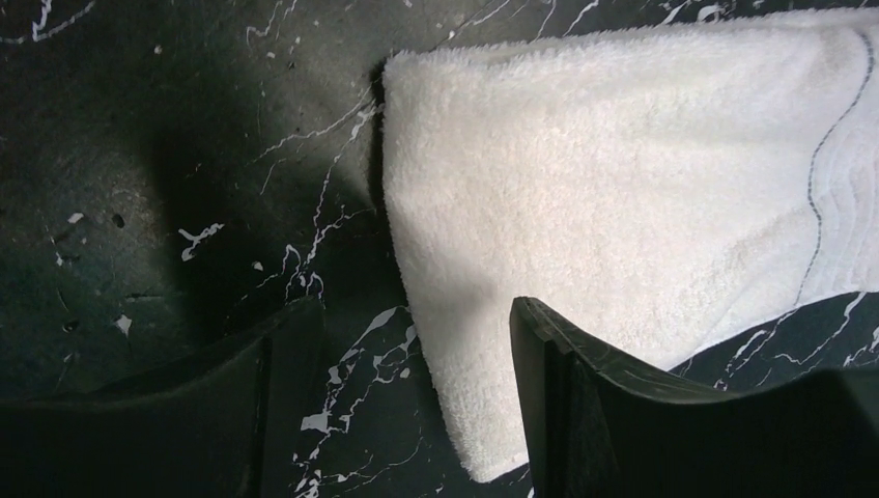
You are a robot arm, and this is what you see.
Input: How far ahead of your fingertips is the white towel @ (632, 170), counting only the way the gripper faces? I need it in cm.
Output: 5.6
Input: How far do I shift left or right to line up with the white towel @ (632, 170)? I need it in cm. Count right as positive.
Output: 8.6
